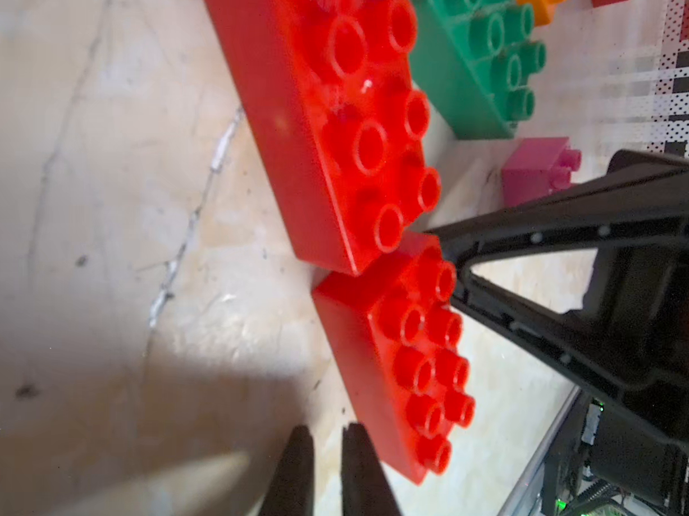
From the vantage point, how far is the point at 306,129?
65 millimetres

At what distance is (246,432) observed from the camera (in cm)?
8.8

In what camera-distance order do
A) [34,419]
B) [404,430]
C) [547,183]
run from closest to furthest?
[34,419], [404,430], [547,183]

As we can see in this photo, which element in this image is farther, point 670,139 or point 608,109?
point 670,139

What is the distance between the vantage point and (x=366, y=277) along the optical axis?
9.3cm

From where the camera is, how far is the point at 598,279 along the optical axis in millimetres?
116

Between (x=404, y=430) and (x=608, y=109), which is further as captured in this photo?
(x=608, y=109)

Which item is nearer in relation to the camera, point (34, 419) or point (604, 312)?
point (34, 419)

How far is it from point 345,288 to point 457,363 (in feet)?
0.14

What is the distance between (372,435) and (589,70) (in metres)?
0.27

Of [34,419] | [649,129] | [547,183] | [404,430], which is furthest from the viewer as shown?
[649,129]

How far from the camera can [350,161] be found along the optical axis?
6.8cm

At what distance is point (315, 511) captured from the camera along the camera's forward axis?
113 mm

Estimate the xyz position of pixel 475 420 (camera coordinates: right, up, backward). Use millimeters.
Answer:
(65, -75, -198)

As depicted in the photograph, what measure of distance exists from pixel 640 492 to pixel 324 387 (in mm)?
364

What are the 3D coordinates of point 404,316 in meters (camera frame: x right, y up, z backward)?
(0.013, -0.012, -0.089)

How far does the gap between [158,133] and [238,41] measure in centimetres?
2.1

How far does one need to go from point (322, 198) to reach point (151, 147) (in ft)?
0.10

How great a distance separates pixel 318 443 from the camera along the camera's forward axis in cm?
10.8

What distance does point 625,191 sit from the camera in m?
0.11

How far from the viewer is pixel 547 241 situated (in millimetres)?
112

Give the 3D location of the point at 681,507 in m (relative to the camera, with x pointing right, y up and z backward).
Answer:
(0.259, -0.179, -0.318)
